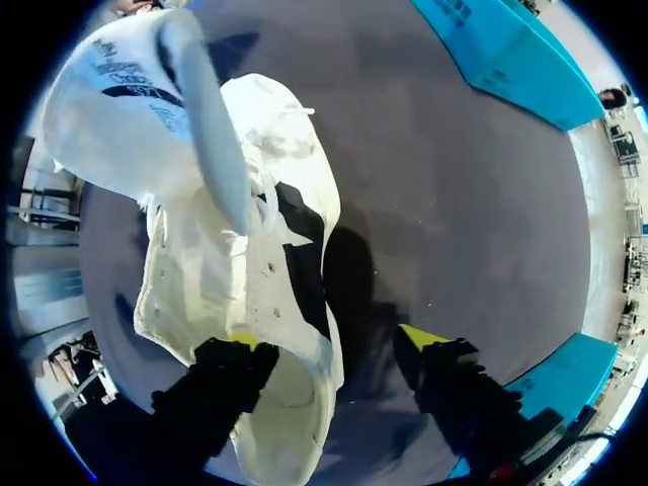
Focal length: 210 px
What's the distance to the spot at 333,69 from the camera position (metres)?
0.169
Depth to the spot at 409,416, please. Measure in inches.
7.0
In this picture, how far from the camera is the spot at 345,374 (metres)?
0.175
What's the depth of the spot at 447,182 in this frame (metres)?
0.175
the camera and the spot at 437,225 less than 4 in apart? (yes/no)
no
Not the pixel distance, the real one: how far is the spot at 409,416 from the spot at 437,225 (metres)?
0.214
